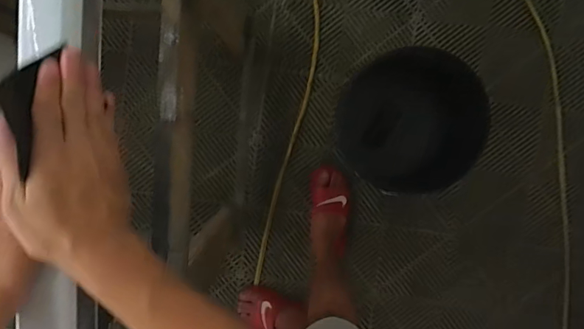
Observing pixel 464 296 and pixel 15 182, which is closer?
pixel 15 182

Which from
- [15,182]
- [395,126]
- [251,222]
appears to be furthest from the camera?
[251,222]

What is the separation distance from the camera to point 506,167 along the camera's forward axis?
1234 mm

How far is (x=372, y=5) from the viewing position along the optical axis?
1.203 metres

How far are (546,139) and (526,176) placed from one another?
0.111m

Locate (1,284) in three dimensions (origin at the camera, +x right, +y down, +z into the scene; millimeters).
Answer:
(-225, 93, 340)

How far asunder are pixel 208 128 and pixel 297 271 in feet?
1.502

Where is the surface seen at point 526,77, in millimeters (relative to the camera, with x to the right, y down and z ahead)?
(658, -243, 1228)

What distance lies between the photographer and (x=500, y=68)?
1290 millimetres

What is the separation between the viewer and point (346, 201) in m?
1.150

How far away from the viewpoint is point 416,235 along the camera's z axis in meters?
1.189

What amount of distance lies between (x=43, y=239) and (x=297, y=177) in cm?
89.5

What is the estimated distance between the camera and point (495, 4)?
3.842ft

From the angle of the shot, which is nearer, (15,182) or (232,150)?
(15,182)

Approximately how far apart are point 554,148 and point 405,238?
0.474 meters

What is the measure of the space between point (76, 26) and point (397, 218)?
38.45 inches

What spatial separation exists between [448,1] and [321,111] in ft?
1.478

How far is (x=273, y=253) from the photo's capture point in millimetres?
1214

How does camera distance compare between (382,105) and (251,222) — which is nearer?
(382,105)

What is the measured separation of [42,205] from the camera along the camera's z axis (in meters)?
0.322

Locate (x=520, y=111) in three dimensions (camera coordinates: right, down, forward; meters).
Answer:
(0.636, -0.147, 1.222)

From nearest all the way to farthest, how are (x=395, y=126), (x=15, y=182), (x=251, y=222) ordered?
(x=15, y=182) → (x=395, y=126) → (x=251, y=222)

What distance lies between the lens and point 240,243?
122.9 cm
